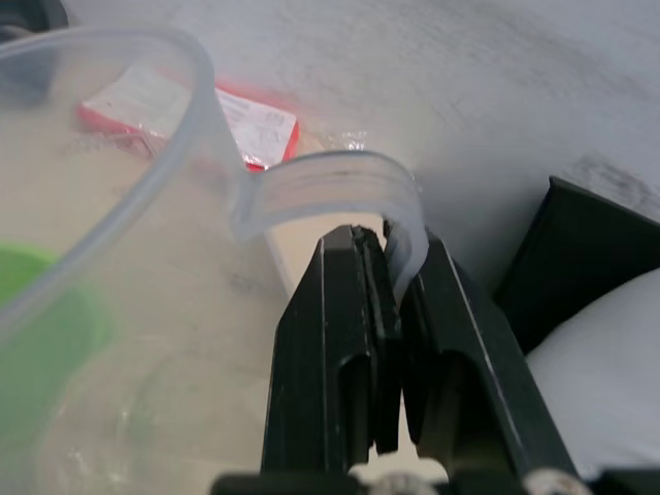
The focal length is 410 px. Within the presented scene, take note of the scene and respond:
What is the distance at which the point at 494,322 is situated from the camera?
0.204 ft

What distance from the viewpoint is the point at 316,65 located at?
1.716 ft

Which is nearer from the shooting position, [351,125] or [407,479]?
[407,479]

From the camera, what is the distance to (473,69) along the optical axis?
54.4 cm

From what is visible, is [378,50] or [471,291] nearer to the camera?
[471,291]

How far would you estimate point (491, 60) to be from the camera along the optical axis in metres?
0.539

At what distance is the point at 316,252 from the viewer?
0.238ft

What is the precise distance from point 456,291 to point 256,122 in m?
0.462

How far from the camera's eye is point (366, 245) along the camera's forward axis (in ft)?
0.240

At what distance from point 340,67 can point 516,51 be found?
0.235 meters

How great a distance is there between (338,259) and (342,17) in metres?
0.524

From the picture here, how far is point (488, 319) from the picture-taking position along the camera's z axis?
0.204 ft

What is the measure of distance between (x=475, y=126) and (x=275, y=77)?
0.295m

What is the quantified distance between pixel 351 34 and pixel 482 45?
6.88 inches

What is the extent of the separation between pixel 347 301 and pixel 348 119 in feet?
1.716

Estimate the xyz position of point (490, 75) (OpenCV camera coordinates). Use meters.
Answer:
(0.219, -0.231, 0.549)

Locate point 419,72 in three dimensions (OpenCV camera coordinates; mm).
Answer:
(120, -231, 542)

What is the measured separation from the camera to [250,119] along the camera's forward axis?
1.587ft

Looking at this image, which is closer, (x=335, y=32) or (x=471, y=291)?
(x=471, y=291)

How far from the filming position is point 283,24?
50.0cm

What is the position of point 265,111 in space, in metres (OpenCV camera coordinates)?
(-0.081, -0.167, 0.508)
